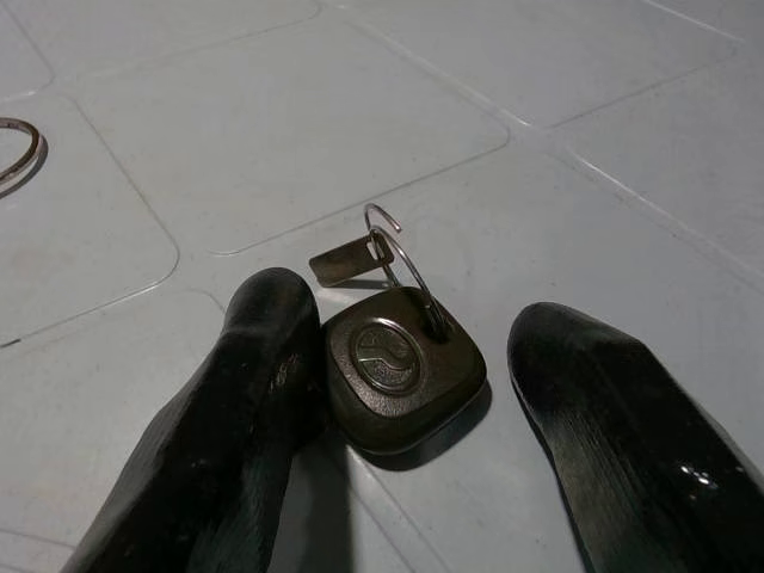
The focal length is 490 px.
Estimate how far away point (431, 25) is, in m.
0.20
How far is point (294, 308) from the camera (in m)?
0.09
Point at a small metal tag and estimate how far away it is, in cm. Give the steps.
Pixel: (351, 259)
Opposite edges: (315, 274), (388, 245)
Size in the image = sqrt((388 - 315)^2 + (274 - 245)^2) = 79 px
Actual size ≈ 2.0 cm
Depth = focal length * actual size / size in the image = 490 * 2.0 / 79 = 12.4 cm
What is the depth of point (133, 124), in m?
0.17
